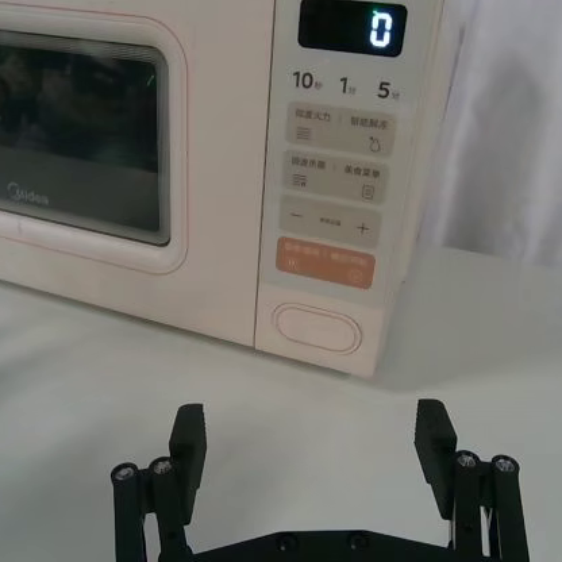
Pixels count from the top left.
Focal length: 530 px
Quick question, how long is the button located at (320, 328), in cm? Answer: Approx. 5.5 centimetres
